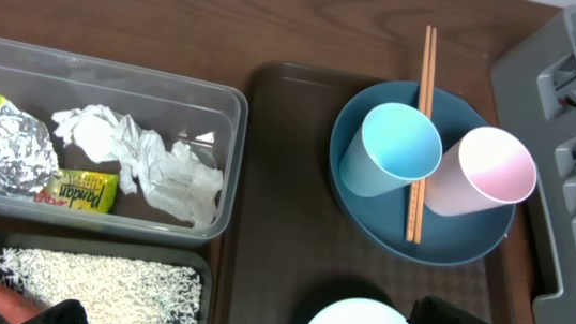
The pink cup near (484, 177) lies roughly 0.363 m from the fingertips.
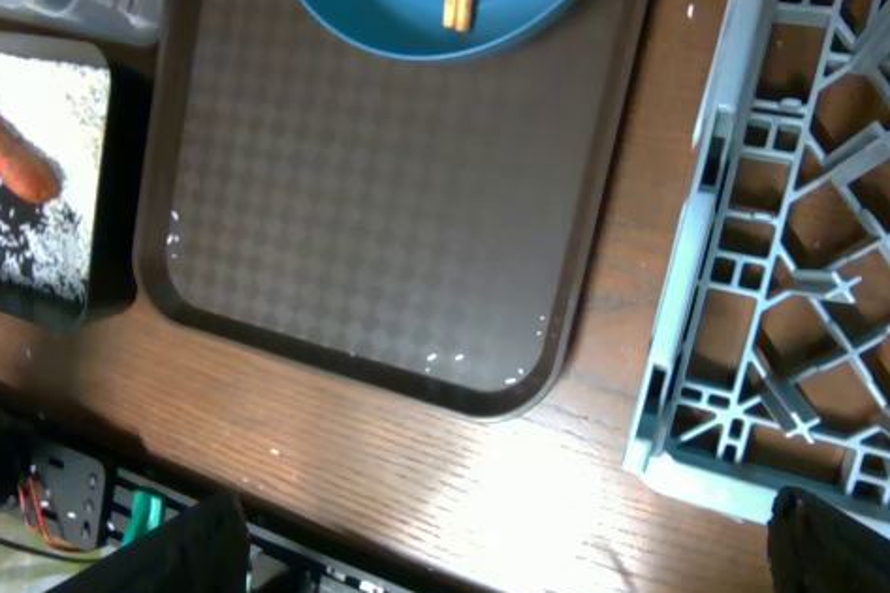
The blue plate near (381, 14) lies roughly 0.334 m from the fingertips.
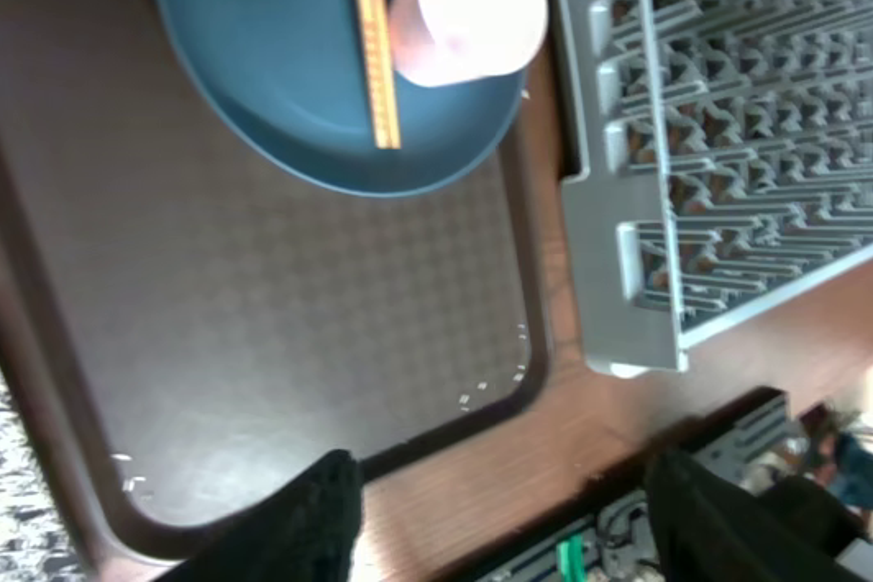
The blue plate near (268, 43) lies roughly 0.297 m from the fingertips.
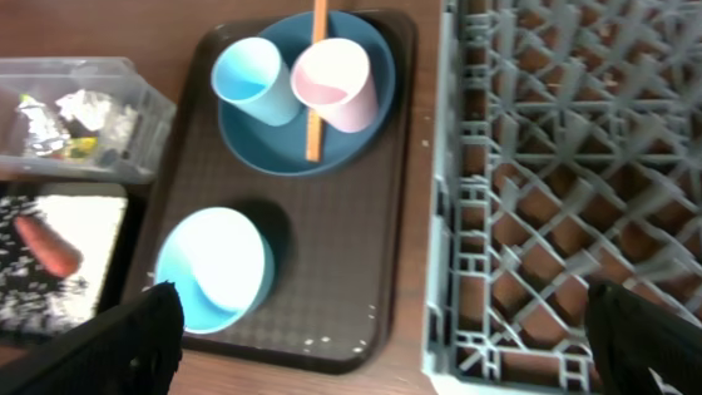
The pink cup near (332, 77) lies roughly 0.363 m from the fingertips.
